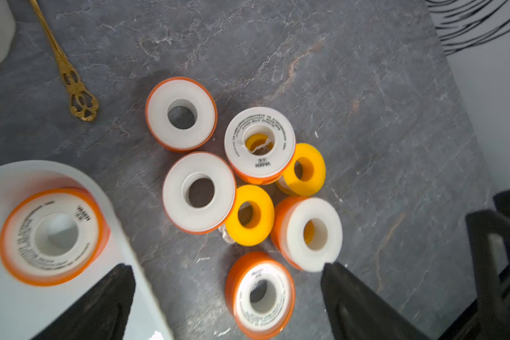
need to line the fingers up with the orange-flanged white sealing tape spool near x=263, y=312, which way, left or right? Tell me briefly. Answer: Right.
What's the gripper-frame vertical offset between the gripper's line and the orange-flanged white sealing tape spool near x=263, y=312 in metres? Round it. Tell me briefly. Answer: Around 0.15 m down, I think.
Along the tool's pointing axis, how far past the tip is the orange-flanged white sealing tape spool near x=263, y=312 in metres? Round it. Tell me briefly. Answer: Close to 0.06 m.
